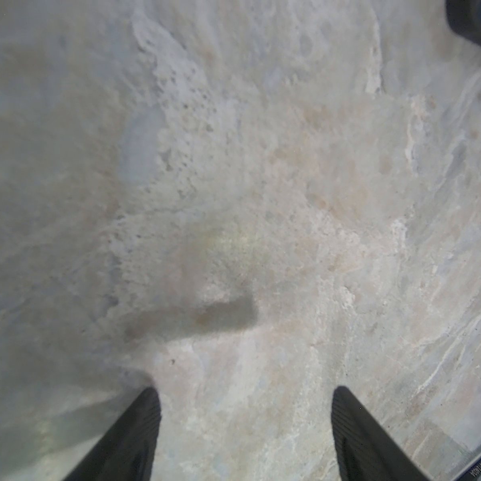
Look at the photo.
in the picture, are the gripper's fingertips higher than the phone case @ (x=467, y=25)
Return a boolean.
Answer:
false
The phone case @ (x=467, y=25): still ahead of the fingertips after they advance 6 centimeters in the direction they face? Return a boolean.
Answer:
true
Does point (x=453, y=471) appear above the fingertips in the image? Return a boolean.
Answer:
false
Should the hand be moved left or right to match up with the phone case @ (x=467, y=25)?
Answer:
right
